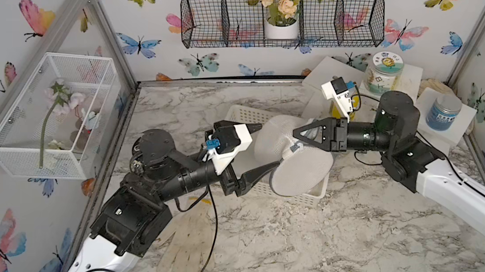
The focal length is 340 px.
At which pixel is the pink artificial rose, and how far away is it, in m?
(59, 99), 0.756 m
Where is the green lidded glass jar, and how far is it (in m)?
(386, 65), 0.836 m
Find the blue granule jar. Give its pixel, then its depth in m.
(440, 116), 0.862 m
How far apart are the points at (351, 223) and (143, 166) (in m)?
0.645
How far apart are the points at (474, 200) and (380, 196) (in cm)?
46.9
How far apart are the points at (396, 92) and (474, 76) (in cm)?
77.5
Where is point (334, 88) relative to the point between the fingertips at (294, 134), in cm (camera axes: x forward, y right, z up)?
-0.9, 8.0, 9.1
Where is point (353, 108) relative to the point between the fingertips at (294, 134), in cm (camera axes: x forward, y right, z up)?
0.0, 11.8, 5.1
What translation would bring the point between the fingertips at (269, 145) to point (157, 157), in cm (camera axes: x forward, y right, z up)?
-14.3, -14.6, -0.4
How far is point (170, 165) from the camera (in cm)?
46.6
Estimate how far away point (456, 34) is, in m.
1.118
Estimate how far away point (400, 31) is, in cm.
112.2
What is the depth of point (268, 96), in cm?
120.4
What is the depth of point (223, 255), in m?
0.852
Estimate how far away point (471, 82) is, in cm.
116.2
